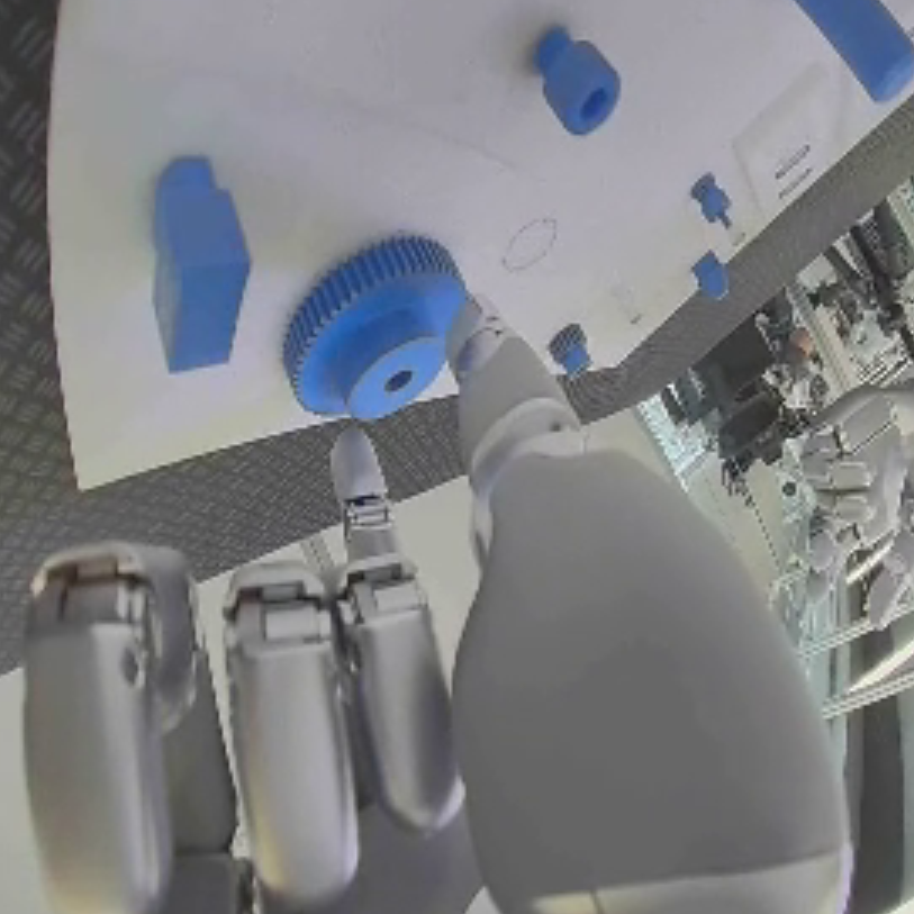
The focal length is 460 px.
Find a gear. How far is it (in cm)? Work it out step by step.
Position in the image: (382, 332)
Endpoints: (288, 375), (463, 287)
Span in the image = √((463 - 288)² + (375 - 287)²) = 196 px
Physical span ≈ 5.4 cm
Depth = focal length × physical span / span in the image = 460 × 5.4 / 196 = 12.7 cm
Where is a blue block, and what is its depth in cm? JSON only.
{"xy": [197, 261], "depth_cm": 5.5}
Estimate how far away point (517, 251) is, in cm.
15.5
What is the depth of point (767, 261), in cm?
39.7
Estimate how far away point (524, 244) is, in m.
0.154
